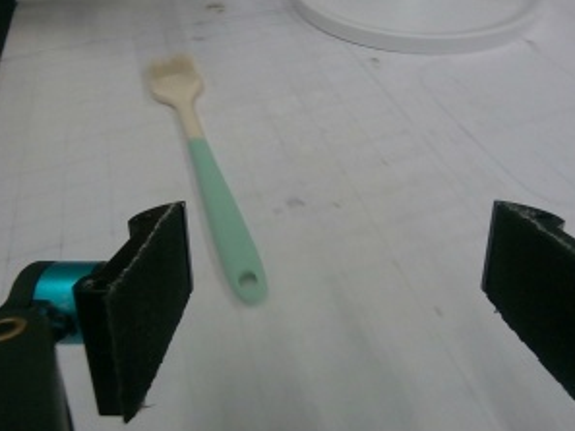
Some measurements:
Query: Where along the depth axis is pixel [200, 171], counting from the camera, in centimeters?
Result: 23 cm
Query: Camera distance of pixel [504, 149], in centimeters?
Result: 23 cm
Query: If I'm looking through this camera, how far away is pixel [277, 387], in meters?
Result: 0.15 m
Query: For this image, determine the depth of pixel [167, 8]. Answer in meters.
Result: 0.37 m
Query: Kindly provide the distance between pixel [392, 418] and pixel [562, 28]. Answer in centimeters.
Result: 33 cm
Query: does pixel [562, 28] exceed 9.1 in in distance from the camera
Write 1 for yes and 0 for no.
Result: 1
